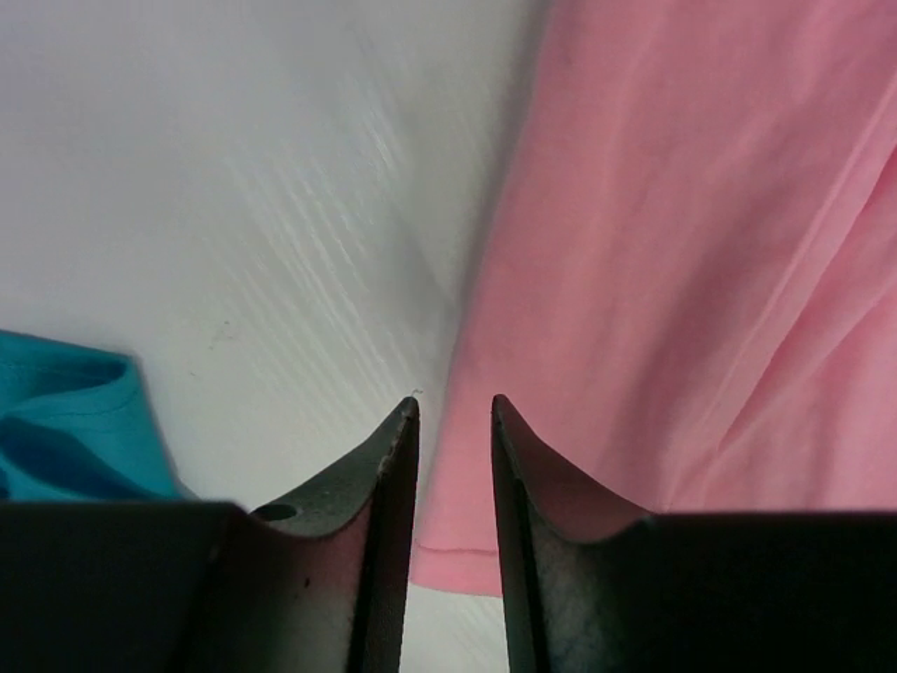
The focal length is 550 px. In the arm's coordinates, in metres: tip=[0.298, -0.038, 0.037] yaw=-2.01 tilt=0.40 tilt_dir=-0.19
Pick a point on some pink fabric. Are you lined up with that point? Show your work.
Pink fabric: at (683, 309)
Where the gripper would land: (460, 353)
Offset right in the image ≈ 0.065 m
Offset up in the image ≈ 0.019 m
Image right, in the arm's axes = (cos(yaw), sin(yaw)) = (cos(-2.01), sin(-2.01)) = (-0.425, -0.905)
Image up, in the arm's axes = (-sin(yaw), cos(yaw)) = (0.905, -0.425)
Move = offset right × image right + offset up × image up = 0.065 × (-0.425, -0.905) + 0.019 × (0.905, -0.425) = (-0.010, -0.067) m
New position = tip + move = (0.298, -0.038) + (-0.010, -0.067) = (0.288, -0.105) m
Distance to move = √((-0.010)² + (-0.067)²) = 0.068 m
Lined up (within 0.02 m)? 0.068 ≥ 0.02, so no
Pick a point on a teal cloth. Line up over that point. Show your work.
Teal cloth: at (79, 438)
Where the gripper would land: (460, 353)
Offset right in the image ≈ -0.129 m
Offset up in the image ≈ -0.030 m
Image right, in the arm's axes = (cos(yaw), sin(yaw)) = (cos(-2.01), sin(-2.01)) = (-0.425, -0.905)
Image up, in the arm's axes = (-sin(yaw), cos(yaw)) = (0.905, -0.425)
Move = offset right × image right + offset up × image up = -0.129 × (-0.425, -0.905) + (-0.030) × (0.905, -0.425) = (0.028, 0.129) m
New position = tip + move = (0.298, -0.038) + (0.028, 0.129) = (0.326, 0.091) m
Distance to move = √(0.028² + 0.129²) = 0.132 m
Already lined up (within 0.02 m)? 0.132 ≥ 0.02, so no
